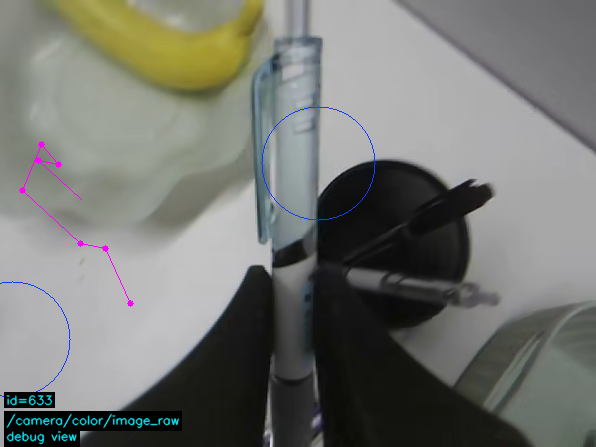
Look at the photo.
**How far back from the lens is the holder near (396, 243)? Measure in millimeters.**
approximately 262 millimeters

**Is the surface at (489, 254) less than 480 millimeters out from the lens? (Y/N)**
Y

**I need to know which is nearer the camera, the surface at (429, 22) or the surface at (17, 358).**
the surface at (17, 358)

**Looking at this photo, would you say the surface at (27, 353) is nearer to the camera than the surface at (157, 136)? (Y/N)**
Y

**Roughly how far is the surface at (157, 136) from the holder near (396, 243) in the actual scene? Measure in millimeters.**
approximately 188 millimeters

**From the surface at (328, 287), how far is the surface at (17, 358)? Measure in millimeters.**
approximately 271 millimeters

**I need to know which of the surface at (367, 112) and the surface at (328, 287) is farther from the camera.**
the surface at (367, 112)

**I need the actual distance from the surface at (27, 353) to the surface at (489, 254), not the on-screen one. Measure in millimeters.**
approximately 316 millimeters

